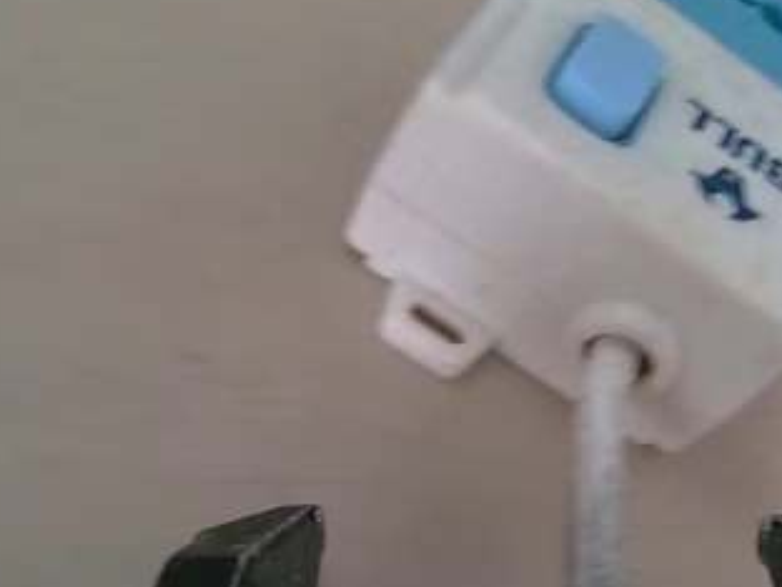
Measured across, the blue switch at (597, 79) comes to 13mm.
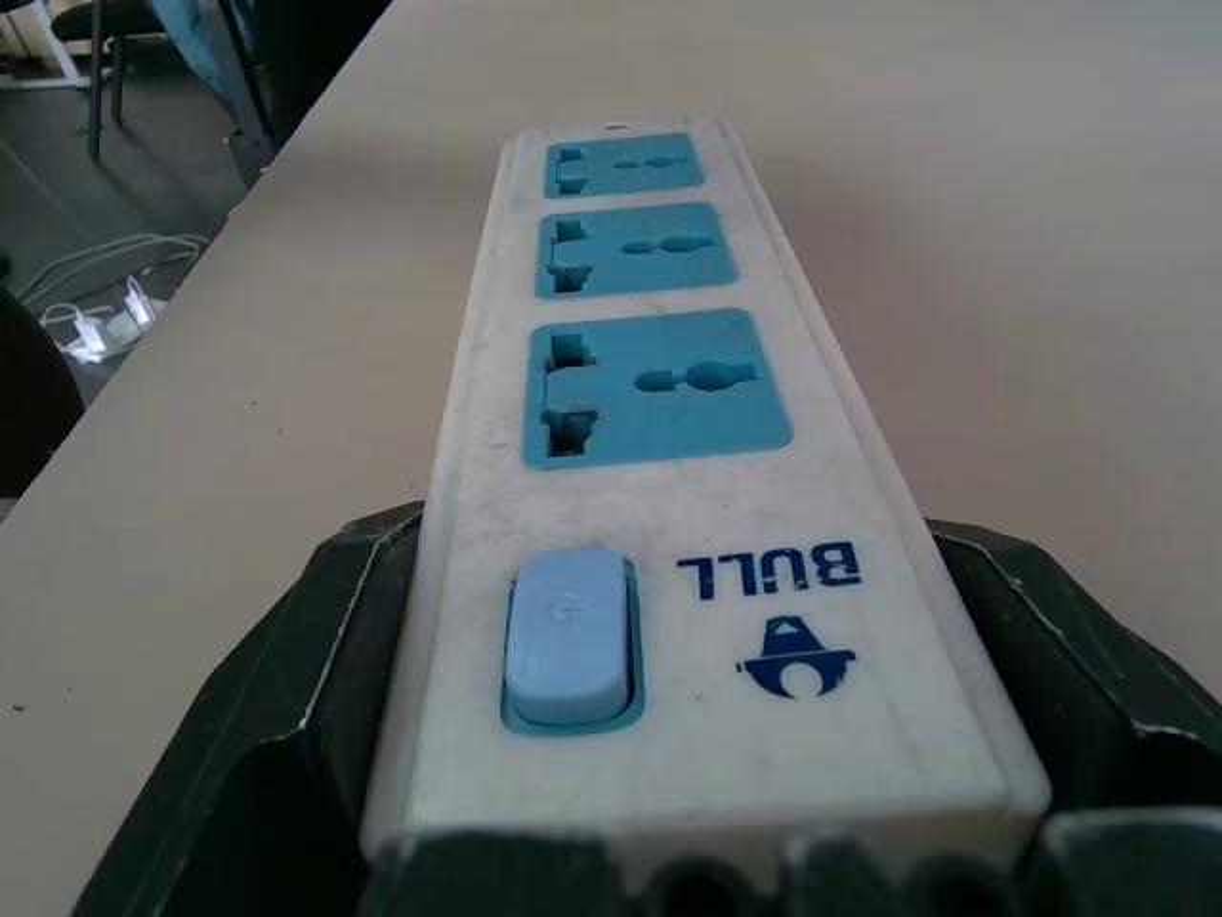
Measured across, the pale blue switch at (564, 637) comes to 10mm.
